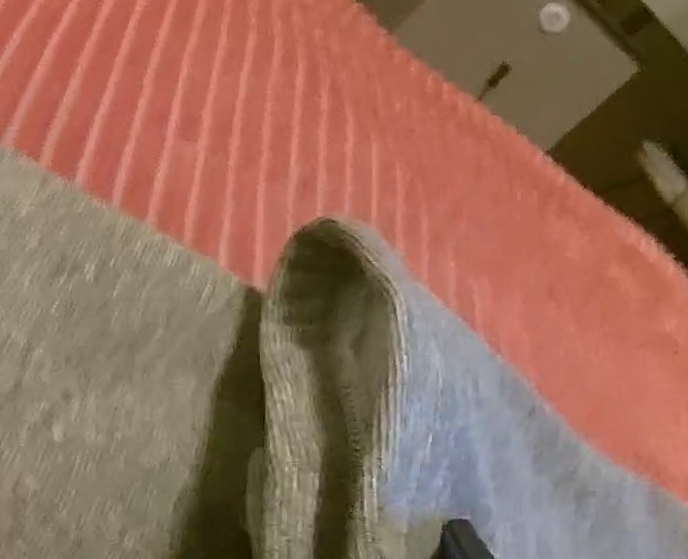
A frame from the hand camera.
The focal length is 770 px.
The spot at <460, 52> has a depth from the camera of 1.36 m.
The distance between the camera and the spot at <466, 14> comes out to 1.31 m.
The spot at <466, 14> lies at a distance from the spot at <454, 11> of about 0.02 m.
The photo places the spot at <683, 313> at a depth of 0.60 m.
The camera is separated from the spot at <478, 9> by 1.30 m.
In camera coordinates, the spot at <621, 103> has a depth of 1.48 m.
